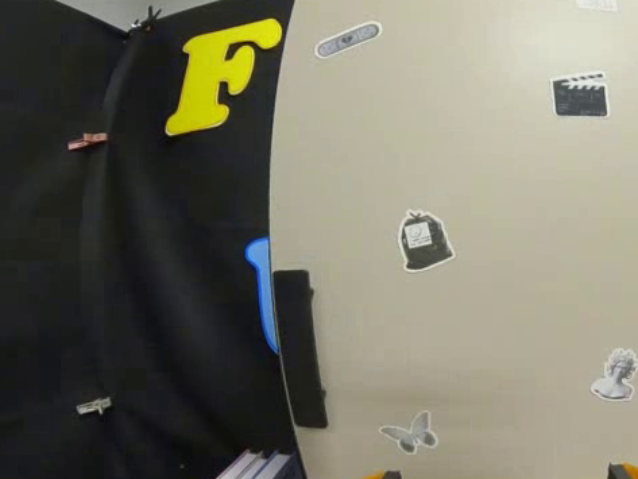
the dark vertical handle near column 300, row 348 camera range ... 37.6 cm
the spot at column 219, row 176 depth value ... 96.5 cm
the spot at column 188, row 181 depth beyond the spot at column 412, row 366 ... 64.7 cm
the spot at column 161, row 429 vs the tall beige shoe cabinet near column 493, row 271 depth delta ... 65.8 cm
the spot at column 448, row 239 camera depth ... 33.4 cm
